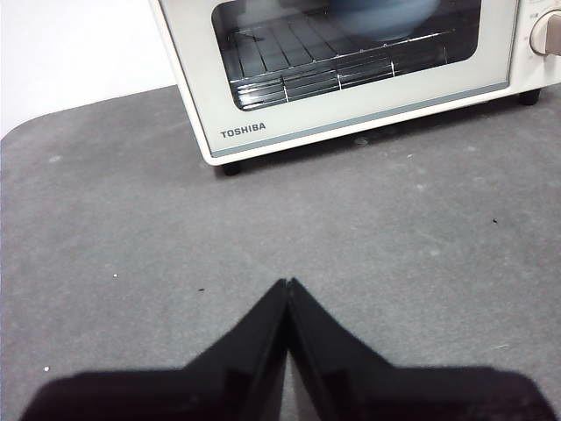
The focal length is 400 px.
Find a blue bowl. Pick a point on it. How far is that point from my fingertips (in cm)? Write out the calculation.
Where the fingertips would meet: pixel (286, 291), depth ~ 13.3 cm
Blue bowl: pixel (374, 19), depth ~ 33.0 cm
Forward = object depth - fingertip depth = 33.0 - 13.3 = 19.7 cm
Right of the fingertips ~ 7.2 cm
Down from the fingertips ~ -18.5 cm
Distance = sqrt(forward**2 + right**2 + down**2) = sqrt(19.7**2 + 7.2**2 + (-18.5)**2) = 28.0 cm
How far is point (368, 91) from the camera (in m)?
0.361
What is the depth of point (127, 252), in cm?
33.5
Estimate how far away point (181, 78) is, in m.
0.327
